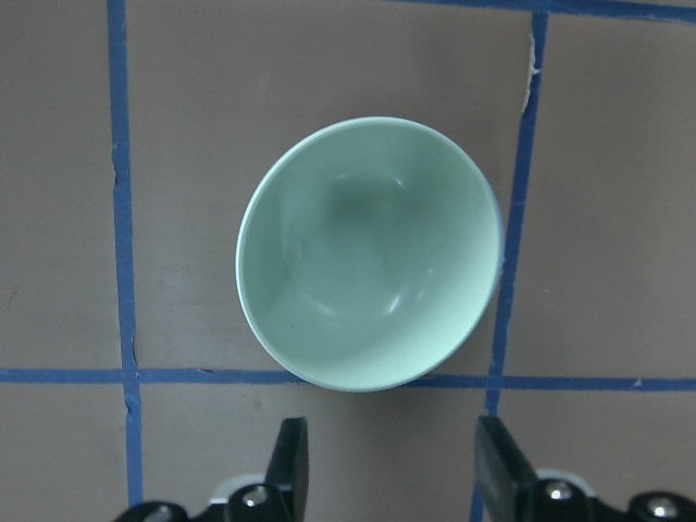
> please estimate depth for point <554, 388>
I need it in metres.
Approximately 0.35 metres
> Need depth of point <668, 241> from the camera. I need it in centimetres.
Approximately 33 centimetres
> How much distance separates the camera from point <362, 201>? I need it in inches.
Approximately 12 inches
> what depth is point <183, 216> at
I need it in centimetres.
Approximately 31 centimetres
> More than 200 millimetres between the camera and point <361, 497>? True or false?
True
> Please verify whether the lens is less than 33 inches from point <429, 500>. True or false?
True
